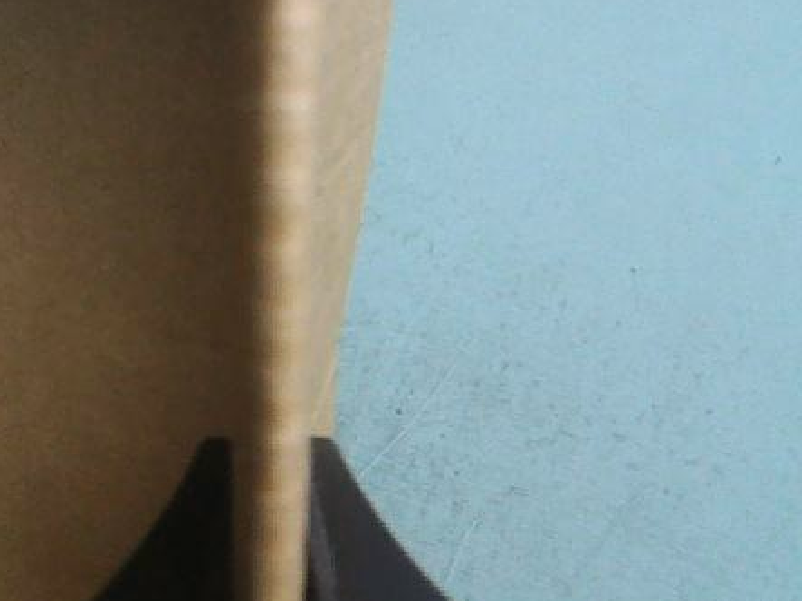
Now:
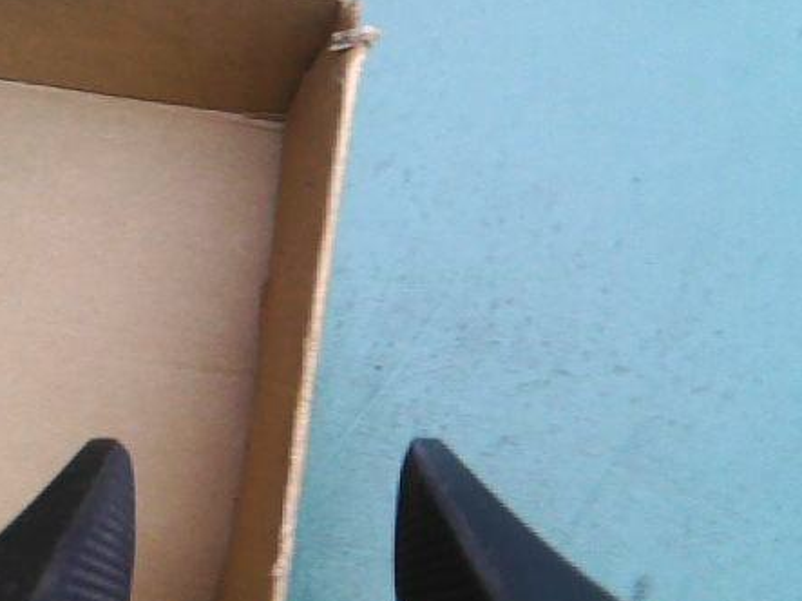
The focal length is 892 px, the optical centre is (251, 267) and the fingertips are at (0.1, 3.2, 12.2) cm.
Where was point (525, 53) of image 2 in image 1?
[538, 154]
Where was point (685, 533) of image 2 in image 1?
[679, 595]
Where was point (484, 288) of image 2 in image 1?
[497, 351]
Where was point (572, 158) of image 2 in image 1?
[578, 246]
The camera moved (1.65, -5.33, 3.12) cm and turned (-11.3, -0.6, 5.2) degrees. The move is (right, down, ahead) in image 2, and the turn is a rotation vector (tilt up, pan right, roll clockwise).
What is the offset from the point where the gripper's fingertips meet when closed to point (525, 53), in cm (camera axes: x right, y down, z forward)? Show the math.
In image 1: (538, 154)
Lens distortion: small
With the camera's turn undone = (538, 154) rotated by (11.3, 0.6, -5.2) degrees = (543, -60)
Parallax in y = -60 - 53 = -113 px
Pixels from centre = -60 - 267 = -327 px
Depth = (focal length * move down - pixels from centre * move ahead) / parallax = (892 * (-5.33) - (-327) * 3.12) / (-113) = (-4754.36 - (-1020.24)) / (-113) = -3734.12 / (-113) = 33.0 cm
Right of the camera = (x - centre x) * depth / focal length = (525 - 251) * 33.0 / 892 = 10.1 cm
Down from the camera = (y - centre y) * depth / focal length = (53 - 267) * 33.0 / 892 = -7.9 cm
Offset = (right, down, depth) - fingertips = (10.1, -7.9, 33.0) - (0.1, 3.2, 12.2) = (10.0, -11.1, 20.8) cm
Is that point where the fingertips would close? no
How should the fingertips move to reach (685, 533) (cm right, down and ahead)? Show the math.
In image 1: (679, 595)
Lens distortion: small
With the camera's turn undone = (679, 595) rotated by (11.3, 0.6, -5.2) degrees = (690, 370)
Parallax in y = 370 - 533 = -163 px
Pixels from centre = 370 - 267 = 103 px
Depth = (focal length * move down - pixels from centre * move ahead) / parallax = (892 * (-5.33) - 103 * 3.12) / (-163) = (-4754.36 - 321.36) / (-163) = -5075.72 / (-163) = 31.1 cm
Right of the camera ≈ 14.9 cm
Down from the camera ≈ 9.2 cm
Offset = (right, down, depth) - fingertips = (14.9, 9.2, 31.1) - (0.1, 3.2, 12.2) = (14.8, 6.0, 18.9) cm
Is that point where the fingertips would close? no
